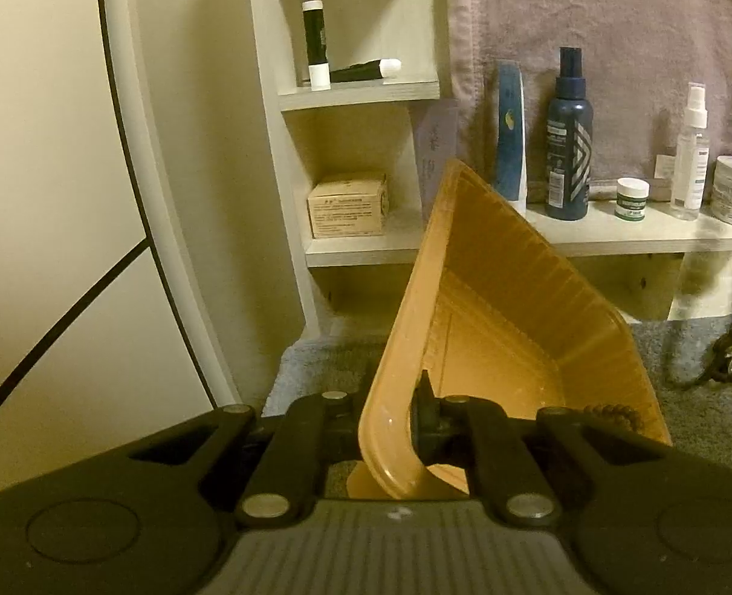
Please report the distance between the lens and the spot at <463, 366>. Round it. The camera is 26 centimetres from the spot at <463, 366>.
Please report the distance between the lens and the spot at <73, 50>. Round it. The camera is 29 centimetres from the spot at <73, 50>.
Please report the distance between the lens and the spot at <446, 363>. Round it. The camera is 25 centimetres from the spot at <446, 363>.
